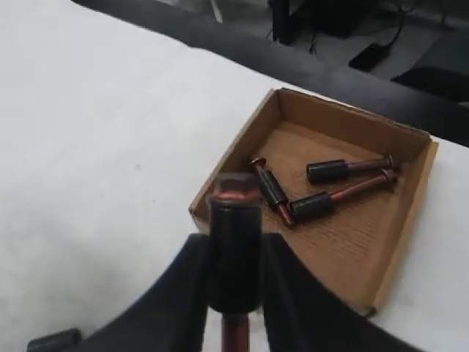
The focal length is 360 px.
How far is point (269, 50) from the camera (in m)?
0.45
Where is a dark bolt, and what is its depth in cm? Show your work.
Position in the image: (272, 192)
Opposite edges: (253, 159), (291, 225)
Size in pixels = √((291 - 253)² + (225 - 159)²) = 76 px
Actual size ≈ 7.1 cm
Distance from the camera = focal length · actual size / size in pixels = 360 · 7.1 / 76 = 33.6 cm
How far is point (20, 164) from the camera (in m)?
0.38
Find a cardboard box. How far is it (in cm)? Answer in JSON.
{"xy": [352, 248], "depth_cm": 29.3}
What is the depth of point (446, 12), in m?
1.55
